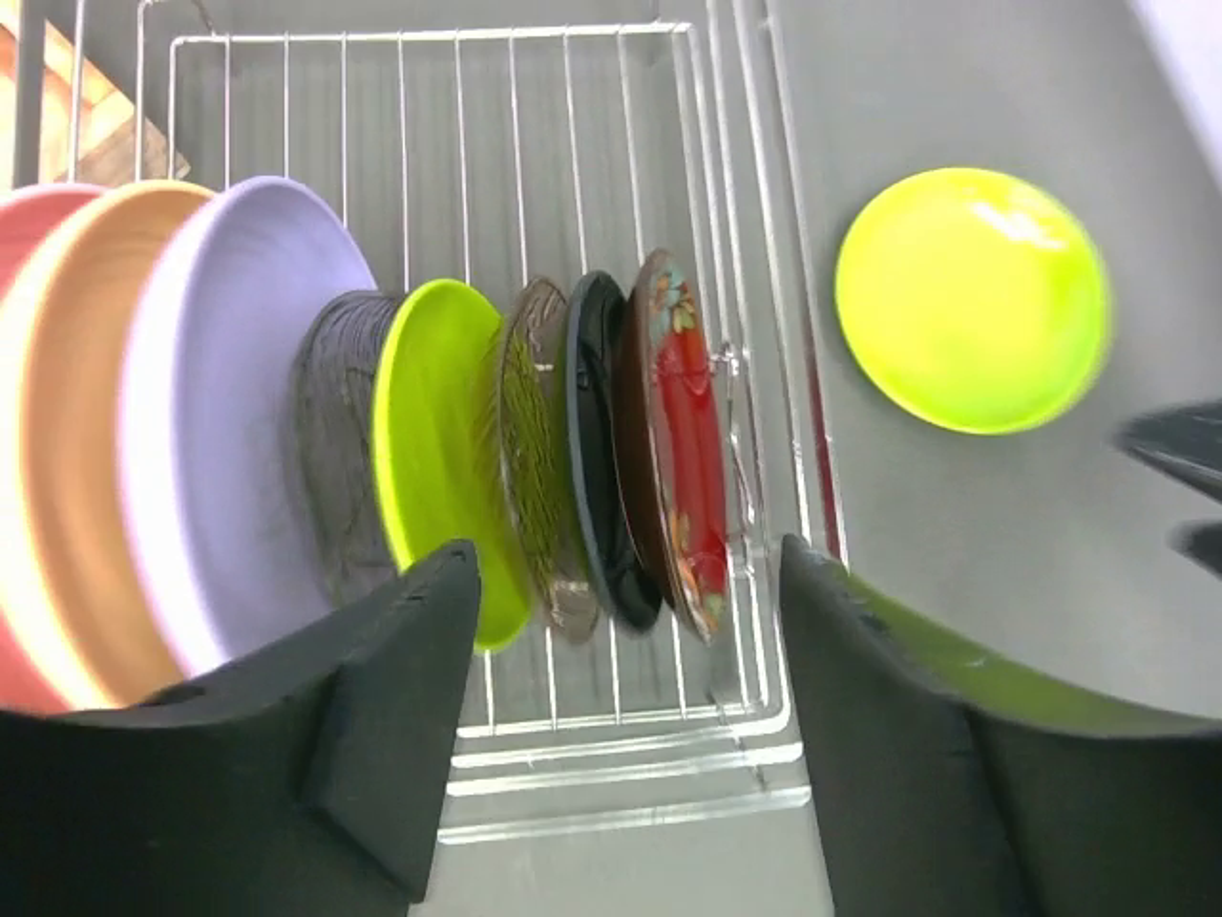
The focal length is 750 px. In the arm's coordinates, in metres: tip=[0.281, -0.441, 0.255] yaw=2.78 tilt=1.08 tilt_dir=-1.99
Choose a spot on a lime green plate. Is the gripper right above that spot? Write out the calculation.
Lime green plate: pixel (447, 329)
Spot straight below the gripper: (599, 579)
Gap right in the picture: about -0.059 m
Gap up in the picture: about 0.097 m
Picture right, in the arm's axes = (cos(yaw), sin(yaw)) = (cos(2.78), sin(2.78)) = (-0.935, 0.354)
Picture up, in the arm's axes = (-sin(yaw), cos(yaw)) = (-0.354, -0.935)
Move = gap right * picture right + gap up * picture up = -0.059 * (-0.935, 0.354) + 0.097 * (-0.354, -0.935) = (0.021, -0.112) m
New position = tip + move = (0.281, -0.441) + (0.021, -0.112) = (0.302, -0.553) m
Distance to move = sqrt(0.021^2 + (-0.112)^2) = 0.114 m
Lined up (within 0.02 m)? 0.114 >= 0.02, so no
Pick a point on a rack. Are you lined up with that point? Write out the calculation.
Rack: pixel (489, 157)
Spot straight below the gripper: (599, 579)
Gap right in the picture: about -0.057 m
Gap up in the picture: about 0.237 m
Picture right, in the arm's axes = (cos(yaw), sin(yaw)) = (cos(2.78), sin(2.78)) = (-0.935, 0.354)
Picture up, in the arm's axes = (-sin(yaw), cos(yaw)) = (-0.354, -0.935)
Move = gap right * picture right + gap up * picture up = -0.057 * (-0.935, 0.354) + 0.237 * (-0.354, -0.935) = (-0.031, -0.242) m
New position = tip + move = (0.281, -0.441) + (-0.031, -0.242) = (0.250, -0.683) m
Distance to move = sqrt((-0.031)^2 + (-0.242)^2) = 0.244 m
Lined up (within 0.02 m)? 0.244 >= 0.02, so no
